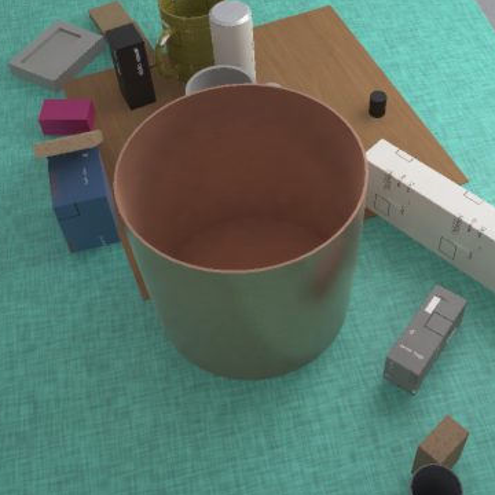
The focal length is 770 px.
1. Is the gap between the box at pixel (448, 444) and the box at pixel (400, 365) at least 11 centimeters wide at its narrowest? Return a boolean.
False
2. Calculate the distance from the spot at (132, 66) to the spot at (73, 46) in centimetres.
16
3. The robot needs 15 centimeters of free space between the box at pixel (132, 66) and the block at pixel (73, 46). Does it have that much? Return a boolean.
False
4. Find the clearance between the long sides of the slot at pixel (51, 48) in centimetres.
4
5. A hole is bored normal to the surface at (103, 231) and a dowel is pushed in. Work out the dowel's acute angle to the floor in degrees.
0
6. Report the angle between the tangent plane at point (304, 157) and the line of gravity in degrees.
2
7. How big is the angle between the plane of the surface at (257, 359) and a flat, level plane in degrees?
87
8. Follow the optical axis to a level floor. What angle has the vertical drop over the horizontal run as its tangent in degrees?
53
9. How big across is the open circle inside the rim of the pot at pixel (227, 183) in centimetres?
22
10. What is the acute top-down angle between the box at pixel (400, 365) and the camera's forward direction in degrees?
42
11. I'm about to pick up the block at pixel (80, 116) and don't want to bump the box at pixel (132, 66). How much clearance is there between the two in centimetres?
4
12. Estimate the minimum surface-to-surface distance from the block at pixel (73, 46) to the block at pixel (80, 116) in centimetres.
4
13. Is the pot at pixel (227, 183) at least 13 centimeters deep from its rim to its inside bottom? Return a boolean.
True
